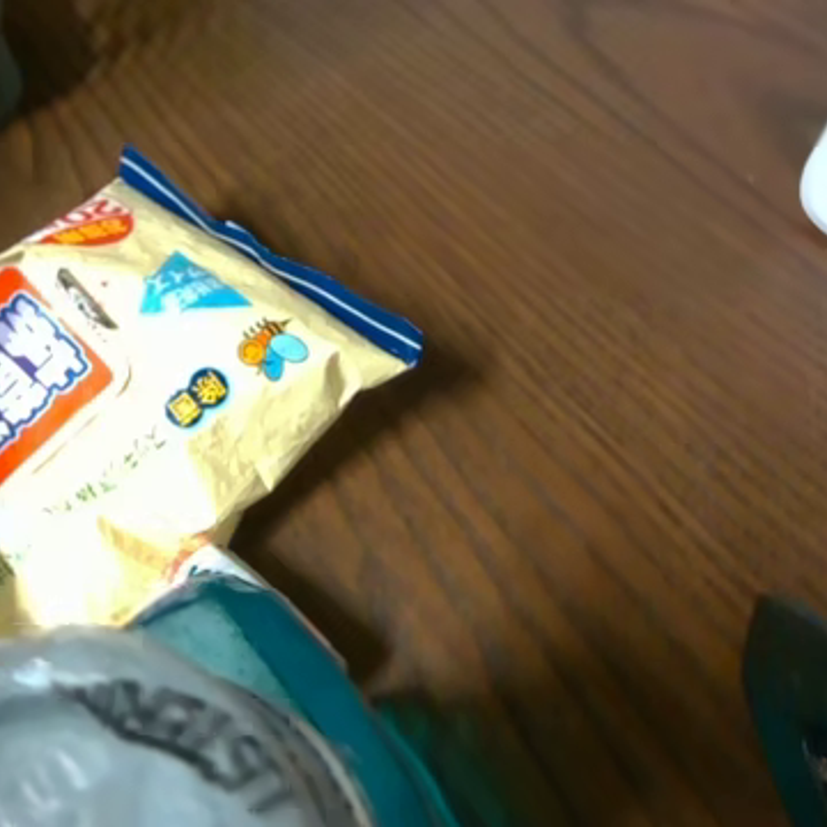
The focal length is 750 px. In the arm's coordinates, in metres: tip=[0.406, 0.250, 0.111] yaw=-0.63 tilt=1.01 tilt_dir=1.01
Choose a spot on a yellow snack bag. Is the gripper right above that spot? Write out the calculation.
Yellow snack bag: at (49, 446)
Where the gripper would land: (408, 790)
Offset right in the image ~ -0.095 m
Offset up in the image ~ 0.083 m
Image right, in the arm's axes = (cos(yaw), sin(yaw)) = (cos(-0.63), sin(-0.63)) = (0.808, -0.589)
Image up, in the arm's axes = (-sin(yaw), cos(yaw)) = (0.589, 0.808)
Move = offset right * image right + offset up * image up = -0.095 * (0.808, -0.589) + 0.083 * (0.589, 0.808) = (-0.028, 0.123) m
Goal = tip + move = (0.406, 0.250) + (-0.028, 0.123) = (0.378, 0.373) m
Distance to move = sqrt((-0.028)**2 + 0.123**2) = 0.126 m
Lined up (within 0.02 m)? 0.126 >= 0.02, so no
